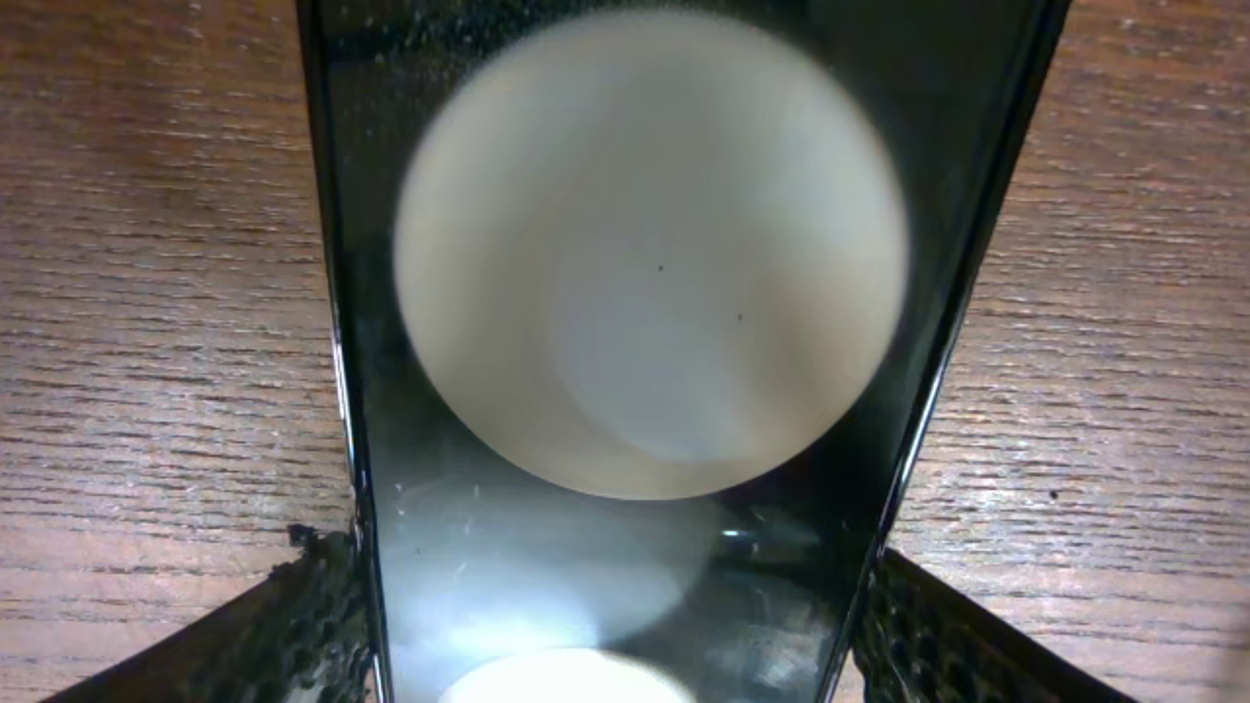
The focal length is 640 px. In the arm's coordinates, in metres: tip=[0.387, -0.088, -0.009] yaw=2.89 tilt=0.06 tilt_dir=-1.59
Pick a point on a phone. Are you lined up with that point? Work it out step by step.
Phone: pixel (684, 596)
Going straight down, the gripper lands at: (619, 576)
Error right in the picture ≈ 0.009 m
Error up in the picture ≈ 0.001 m
Picture right, in the arm's axes = (cos(yaw), sin(yaw)) = (cos(2.89), sin(2.89)) = (-0.969, 0.249)
Picture up, in the arm's axes = (-sin(yaw), cos(yaw)) = (-0.249, -0.969)
Move = error right × picture right + error up × picture up = 0.009 × (-0.969, 0.249) + 0.001 × (-0.249, -0.969) = (-0.009, 0.001) m
New position = tip + move = (0.387, -0.088) + (-0.009, 0.001) = (0.378, -0.087) m
Distance to move = √((-0.009)² + 0.001²) = 0.009 m
Lined up (within 0.02 m)? 0.009 < 0.02, so yes
